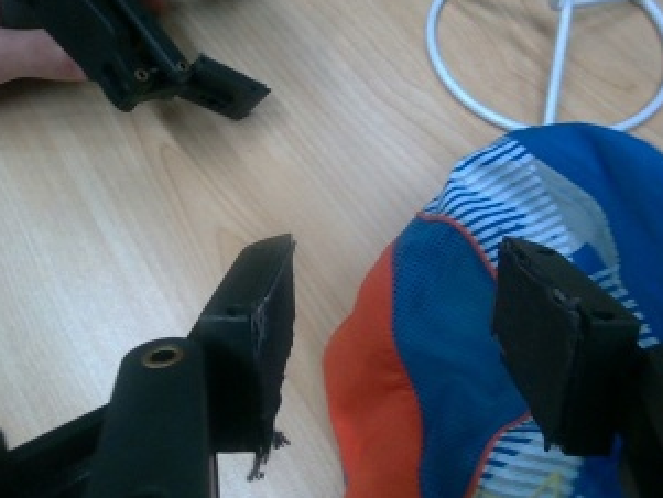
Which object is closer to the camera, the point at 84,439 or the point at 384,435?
the point at 84,439

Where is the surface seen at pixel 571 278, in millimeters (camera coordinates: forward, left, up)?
(82, -42, -5)

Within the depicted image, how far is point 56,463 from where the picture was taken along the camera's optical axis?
0.06m

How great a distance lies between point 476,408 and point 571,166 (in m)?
0.09

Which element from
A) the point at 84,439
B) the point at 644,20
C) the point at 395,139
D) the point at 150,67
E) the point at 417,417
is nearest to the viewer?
the point at 84,439

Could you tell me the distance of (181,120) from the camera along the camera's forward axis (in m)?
0.26

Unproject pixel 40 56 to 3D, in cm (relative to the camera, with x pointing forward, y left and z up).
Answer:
(22.0, 13.1, 8.7)

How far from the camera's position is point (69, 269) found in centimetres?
22.5

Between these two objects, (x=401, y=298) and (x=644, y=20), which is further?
(x=644, y=20)

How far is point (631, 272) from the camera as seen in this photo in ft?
0.47

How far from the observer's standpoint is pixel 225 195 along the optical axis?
0.777 ft

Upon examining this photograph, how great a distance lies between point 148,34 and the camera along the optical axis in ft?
0.66

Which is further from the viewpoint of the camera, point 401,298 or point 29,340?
point 29,340

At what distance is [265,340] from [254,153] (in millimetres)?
180

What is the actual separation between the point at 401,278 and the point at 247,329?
113 millimetres

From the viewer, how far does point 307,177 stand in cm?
23.9

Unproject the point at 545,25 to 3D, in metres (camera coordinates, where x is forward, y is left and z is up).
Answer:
(0.270, -0.123, 0.128)

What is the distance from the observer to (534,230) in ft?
0.56

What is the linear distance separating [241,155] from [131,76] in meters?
0.07

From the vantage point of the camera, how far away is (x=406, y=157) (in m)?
0.24

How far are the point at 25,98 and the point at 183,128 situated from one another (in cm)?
9.2

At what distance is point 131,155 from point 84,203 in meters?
0.03

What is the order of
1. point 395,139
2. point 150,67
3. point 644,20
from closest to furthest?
point 150,67, point 395,139, point 644,20
